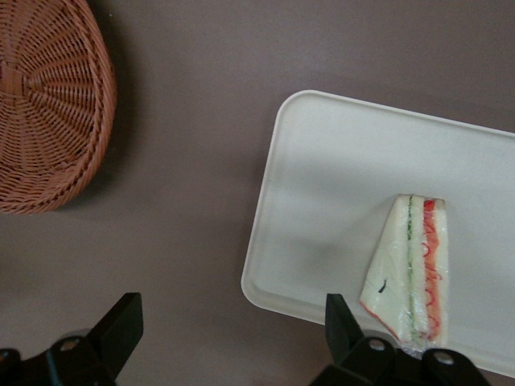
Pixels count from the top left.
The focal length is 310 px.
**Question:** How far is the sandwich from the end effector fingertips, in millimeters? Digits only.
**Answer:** 207

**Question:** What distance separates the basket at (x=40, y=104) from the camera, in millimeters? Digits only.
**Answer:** 361

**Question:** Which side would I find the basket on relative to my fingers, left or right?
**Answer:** left

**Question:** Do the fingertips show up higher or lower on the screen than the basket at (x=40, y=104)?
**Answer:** lower

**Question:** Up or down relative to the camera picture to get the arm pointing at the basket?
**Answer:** up

